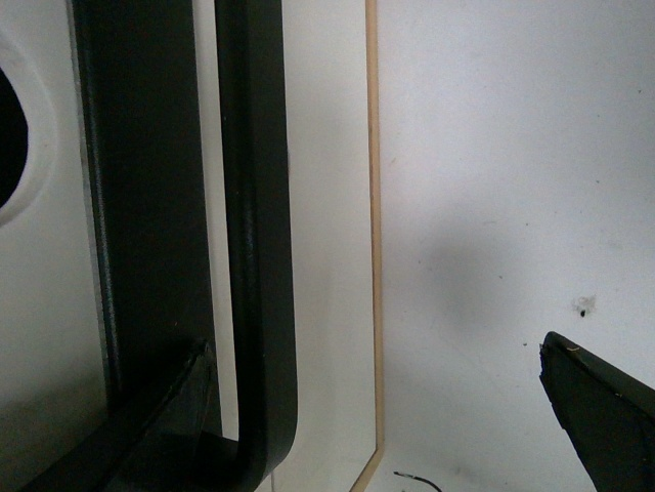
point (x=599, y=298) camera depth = 189mm.
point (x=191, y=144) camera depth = 94mm.
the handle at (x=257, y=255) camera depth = 83mm.
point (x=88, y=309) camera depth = 81mm.
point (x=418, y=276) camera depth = 229mm.
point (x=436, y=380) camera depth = 232mm.
